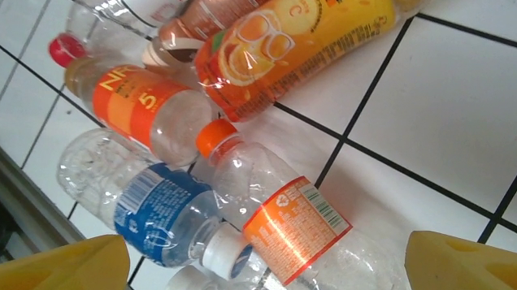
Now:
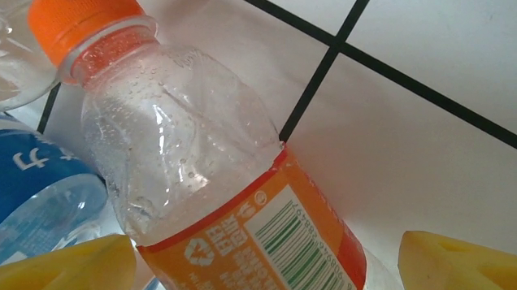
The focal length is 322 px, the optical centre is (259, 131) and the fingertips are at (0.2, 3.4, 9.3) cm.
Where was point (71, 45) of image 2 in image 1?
[212, 147]
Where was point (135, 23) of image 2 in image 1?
[234, 136]
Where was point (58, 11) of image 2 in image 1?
[208, 135]
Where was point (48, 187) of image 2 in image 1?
[201, 193]
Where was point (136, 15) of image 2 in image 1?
[235, 132]
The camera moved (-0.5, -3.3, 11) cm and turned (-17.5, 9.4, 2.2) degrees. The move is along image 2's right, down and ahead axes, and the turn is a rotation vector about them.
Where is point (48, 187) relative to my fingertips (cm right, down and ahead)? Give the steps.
Match in image 1: (201, 193)
Lens distortion: small
With the camera's turn undone = (201, 193) rotated by (17.5, -9.4, -2.2) degrees = (146, 97)
Disparity in x = 146 − 48 = 98 px
Pixels from centre = 146 − 259 = -113 px
Depth = (focal length × move right − pixels from centre × move ahead) / disparity = (322 × (-0.5) − (-113) × 11) / 98 = (-161 − (-1243)) / 98 = 1082 / 98 = 11.0 cm
Right of the camera = (x − centre x) × depth / focal length = (48 − 259) × 11.0 / 322 = -7.2 cm
Down from the camera = (y − centre y) × depth / focal length = (187 − 131) × 11.0 / 322 = 1.9 cm
Offset = (right, down, depth) − fingertips = (-7.2, 1.9, 11.0) − (0.2, 3.4, 9.3) = (-7.4, -1.5, 1.7) cm
If I closed now, would that point be between the fingertips? no
